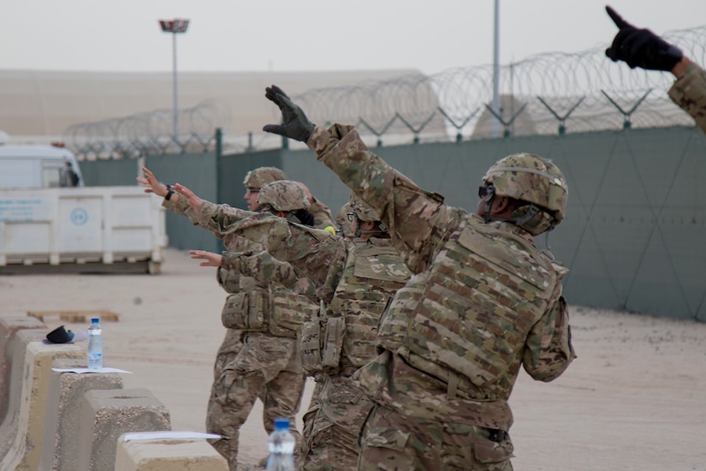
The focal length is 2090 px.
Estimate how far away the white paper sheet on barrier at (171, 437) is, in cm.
709.4
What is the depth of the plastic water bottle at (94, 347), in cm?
1034.4
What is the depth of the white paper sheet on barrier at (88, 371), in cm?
997.7
